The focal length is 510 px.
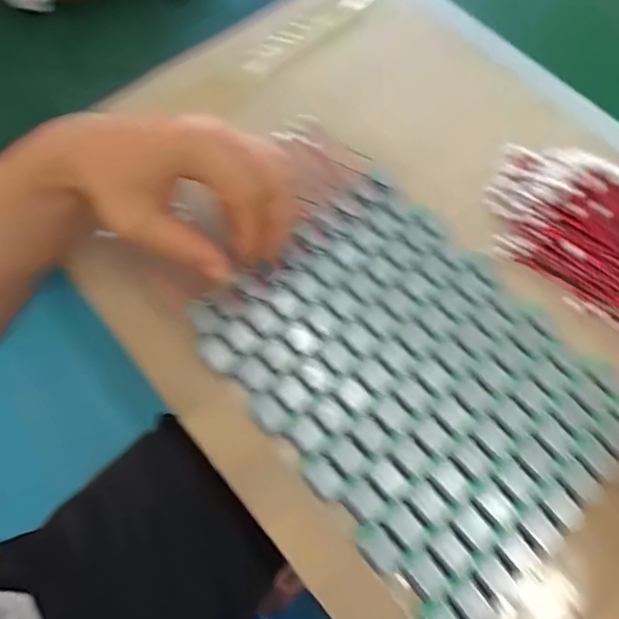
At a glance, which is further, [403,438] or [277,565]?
[277,565]

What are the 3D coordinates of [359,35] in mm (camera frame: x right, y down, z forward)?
(47, -253, 462)

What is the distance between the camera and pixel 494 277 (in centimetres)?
36.7

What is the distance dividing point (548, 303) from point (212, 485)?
1.255 ft

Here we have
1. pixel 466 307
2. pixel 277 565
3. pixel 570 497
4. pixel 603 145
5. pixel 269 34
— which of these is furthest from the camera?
pixel 277 565

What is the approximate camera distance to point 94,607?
0.522 metres

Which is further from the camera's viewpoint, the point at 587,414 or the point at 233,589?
the point at 233,589

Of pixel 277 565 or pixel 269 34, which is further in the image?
pixel 277 565

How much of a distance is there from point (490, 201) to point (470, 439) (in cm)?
19.3

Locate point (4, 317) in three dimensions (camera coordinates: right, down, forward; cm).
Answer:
(-23.4, 0.5, 42.5)

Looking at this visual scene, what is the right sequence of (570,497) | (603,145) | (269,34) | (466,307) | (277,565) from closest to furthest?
(570,497)
(466,307)
(603,145)
(269,34)
(277,565)

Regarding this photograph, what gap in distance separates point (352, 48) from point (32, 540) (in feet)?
1.788

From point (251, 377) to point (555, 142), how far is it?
1.102 feet

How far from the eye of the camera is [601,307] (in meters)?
0.357

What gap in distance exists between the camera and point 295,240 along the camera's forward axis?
387 millimetres

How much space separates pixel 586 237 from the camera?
0.369 meters

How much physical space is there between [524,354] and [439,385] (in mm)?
63

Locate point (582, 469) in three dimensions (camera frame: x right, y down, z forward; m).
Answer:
(0.173, 0.101, 0.309)

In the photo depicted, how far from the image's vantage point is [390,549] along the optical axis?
306 mm

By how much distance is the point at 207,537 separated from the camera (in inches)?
21.60

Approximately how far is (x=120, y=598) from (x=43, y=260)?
345mm

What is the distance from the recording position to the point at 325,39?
1.535ft

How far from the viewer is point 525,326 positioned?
34.8 cm
